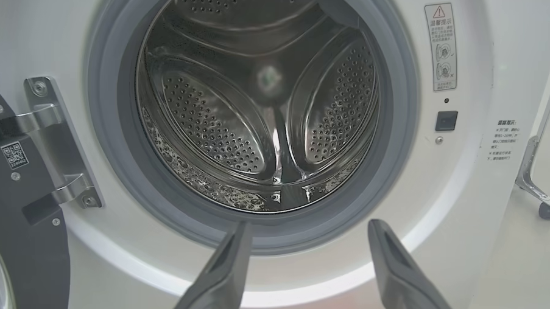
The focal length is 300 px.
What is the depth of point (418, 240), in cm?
37.8
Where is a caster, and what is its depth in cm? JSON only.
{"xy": [549, 211], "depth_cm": 96.0}
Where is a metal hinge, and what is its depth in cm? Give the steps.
Position in the image: (56, 142)
Endpoints: (26, 80), (73, 199)
Apparent span = √((73 - 26)² + (199 - 80)²) = 128 px
Physical span ≈ 11.8 cm
Distance from the camera = focal length × physical span / apparent span = 300 × 11.8 / 128 = 27.7 cm
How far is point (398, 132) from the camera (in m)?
0.317
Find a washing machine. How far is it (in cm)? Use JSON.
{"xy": [88, 101], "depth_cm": 28.3}
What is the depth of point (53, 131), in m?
0.287
